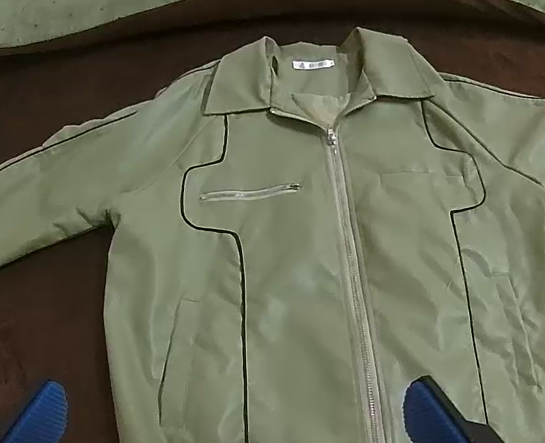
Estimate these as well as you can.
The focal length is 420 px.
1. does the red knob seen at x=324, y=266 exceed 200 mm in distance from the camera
not visible
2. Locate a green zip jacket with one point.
x=336, y=304
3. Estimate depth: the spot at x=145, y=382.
370 mm
